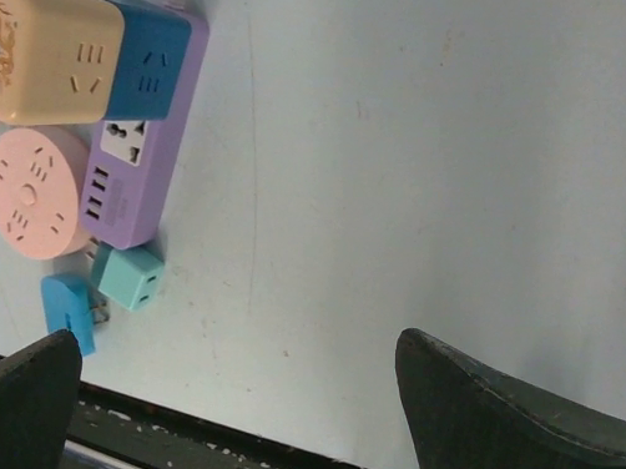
What's the approach-axis offset to the purple power strip at (129, 171) from the fingertips?
A) 128.9 cm B) 37.1 cm C) 19.9 cm D) 69.2 cm

C)

Is the pink round socket at (36, 159) left or right of the robot hand?
A) left B) right

A)

I want to know the distance between the gripper fingertips and the beige plug cube at (29, 33).
A) 3.8 cm B) 30.8 cm C) 15.4 cm D) 7.7 cm

C)

Tell me which way, left or right, the TCP should go for the purple power strip at (129, 171).
A) right B) left

B)

How far does the hand have to reach forward to get level with the pink round socket at (36, 159)?
A) 50.7 cm B) 23.6 cm C) 108.8 cm

B)

